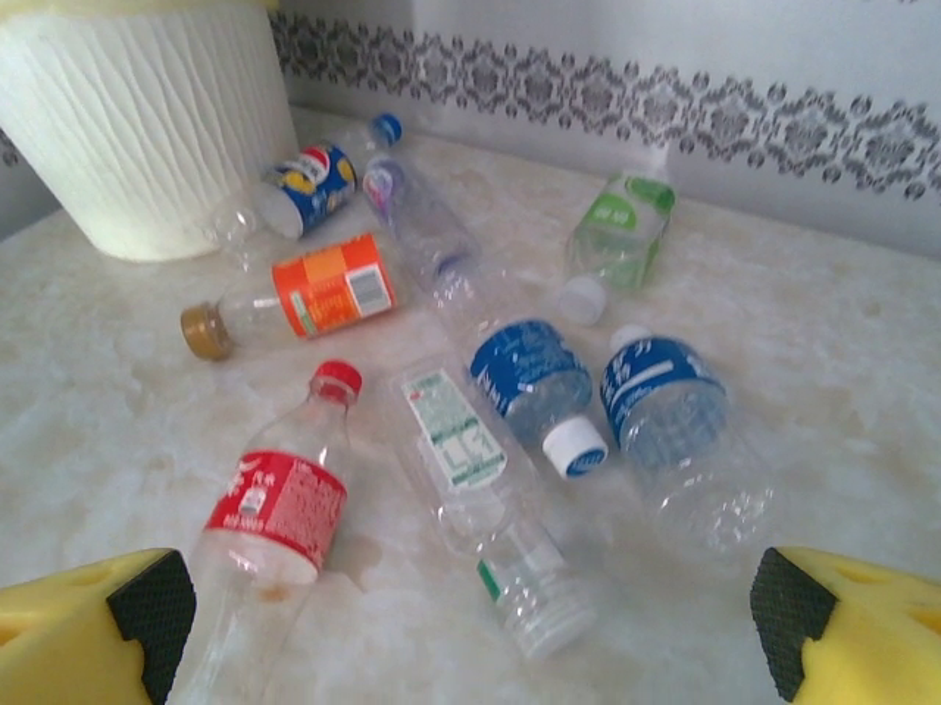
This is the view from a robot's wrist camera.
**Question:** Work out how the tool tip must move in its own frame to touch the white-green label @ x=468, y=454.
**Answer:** left 0.1 cm / down 9.8 cm / forward 17.3 cm

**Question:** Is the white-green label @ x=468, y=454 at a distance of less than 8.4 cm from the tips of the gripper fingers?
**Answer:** no

